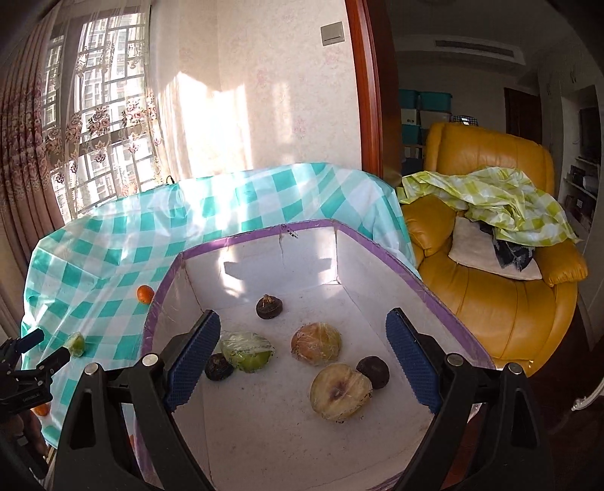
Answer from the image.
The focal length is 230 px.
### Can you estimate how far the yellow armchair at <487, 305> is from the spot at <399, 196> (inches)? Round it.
Estimated: 21 inches.

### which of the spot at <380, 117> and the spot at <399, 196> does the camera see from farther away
The spot at <399, 196> is further.

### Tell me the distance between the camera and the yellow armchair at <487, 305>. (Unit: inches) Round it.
Maybe 23 inches.

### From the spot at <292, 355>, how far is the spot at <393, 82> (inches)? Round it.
Somewhere around 35 inches.

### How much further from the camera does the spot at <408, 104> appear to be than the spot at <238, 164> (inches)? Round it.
Estimated 76 inches.

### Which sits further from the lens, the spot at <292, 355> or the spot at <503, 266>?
My answer is the spot at <503, 266>.

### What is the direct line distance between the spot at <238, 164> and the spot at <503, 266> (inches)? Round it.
51 inches

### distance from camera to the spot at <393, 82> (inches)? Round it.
I'd estimate 25 inches.

